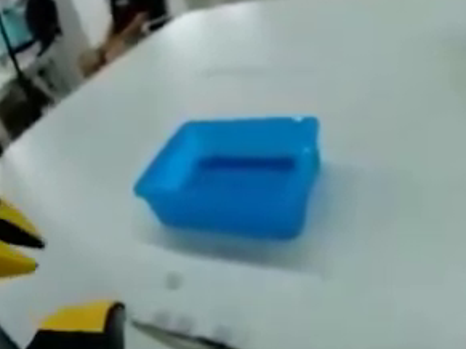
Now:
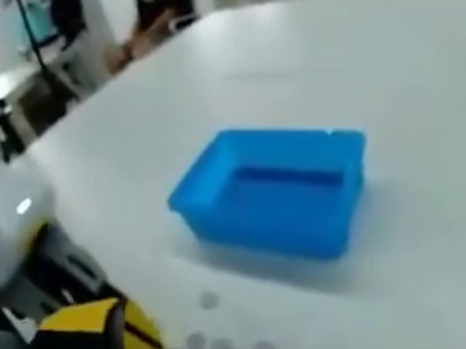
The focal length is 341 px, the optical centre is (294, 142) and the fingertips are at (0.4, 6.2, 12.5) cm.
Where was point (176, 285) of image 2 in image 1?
[142, 268]
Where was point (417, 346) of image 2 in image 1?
[376, 322]
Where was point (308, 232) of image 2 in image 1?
[267, 215]
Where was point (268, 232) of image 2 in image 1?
[228, 214]
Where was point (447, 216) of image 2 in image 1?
[404, 197]
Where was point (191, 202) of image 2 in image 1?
[156, 188]
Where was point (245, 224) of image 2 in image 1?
[206, 207]
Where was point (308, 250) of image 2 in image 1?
[267, 231]
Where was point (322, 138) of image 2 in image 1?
[283, 126]
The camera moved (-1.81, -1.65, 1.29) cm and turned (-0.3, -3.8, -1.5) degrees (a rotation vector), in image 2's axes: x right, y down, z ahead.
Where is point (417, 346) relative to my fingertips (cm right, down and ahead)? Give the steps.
Same point in image 1: (376, 322)
Lens distortion: too large to triangulate
Depth ≈ 20.2 cm
Right of the camera ≈ 8.8 cm
Down from the camera ≈ 14.7 cm
From the fingertips = (right, down, depth) − fingertips = (8.8, 14.7, 20.2) − (0.4, 6.2, 12.5) = (8.4, 8.5, 7.7) cm
Between the fingers? no
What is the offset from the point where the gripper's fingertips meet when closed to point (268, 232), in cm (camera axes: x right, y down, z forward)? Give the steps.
Same point in image 1: (228, 214)
Lens distortion: small
With the camera's turn undone = (228, 214) rotated by (0.3, 3.8, 1.5) degrees = (249, 210)
Disparity in y = 210 − 232 = -22 px
Pixels from centre = 210 − 142 = 68 px
Depth = (focal length × move down − pixels from centre × move ahead) / disparity = (341 × (-1.65) − 68 × 1.29) / (-22) = (-562.65 − 87.72) / (-22) = -650.37 / (-22) = 29.6 cm
Right of the camera ≈ -2.4 cm
Down from the camera ≈ 8.1 cm
From the fingertips = (right, down, depth) − fingertips = (-2.4, 8.1, 29.6) − (0.4, 6.2, 12.5) = (-2.8, 1.9, 17.1) cm
Between the fingers? no
